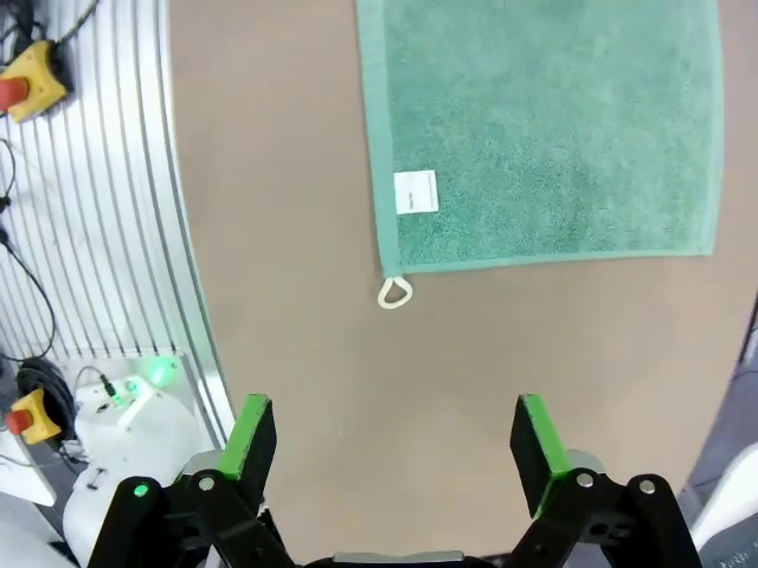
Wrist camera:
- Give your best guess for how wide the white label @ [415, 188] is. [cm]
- 3.1 centimeters.
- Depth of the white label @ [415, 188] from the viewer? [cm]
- 32.0 centimeters.
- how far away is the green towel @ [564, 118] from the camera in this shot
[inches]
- 11.7 inches.
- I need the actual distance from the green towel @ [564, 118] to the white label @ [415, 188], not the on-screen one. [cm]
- 13.3 centimeters.
